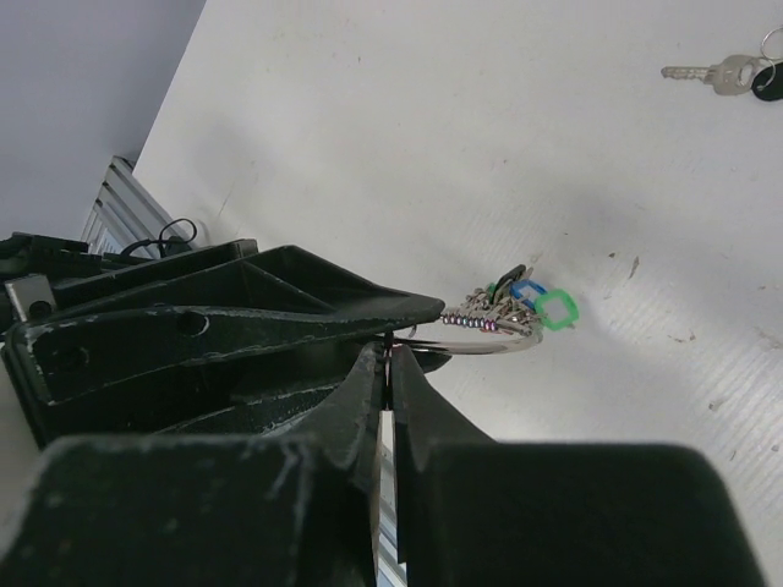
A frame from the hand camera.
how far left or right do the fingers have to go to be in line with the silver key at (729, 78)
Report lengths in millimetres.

Approximately 214 mm to the right.

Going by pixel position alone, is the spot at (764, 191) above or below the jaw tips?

In the photo, the spot at (764, 191) is above the jaw tips.

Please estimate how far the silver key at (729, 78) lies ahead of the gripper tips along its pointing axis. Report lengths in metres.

I'd say 0.215 m.

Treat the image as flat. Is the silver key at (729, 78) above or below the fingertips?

The silver key at (729, 78) appears above the fingertips in the image.

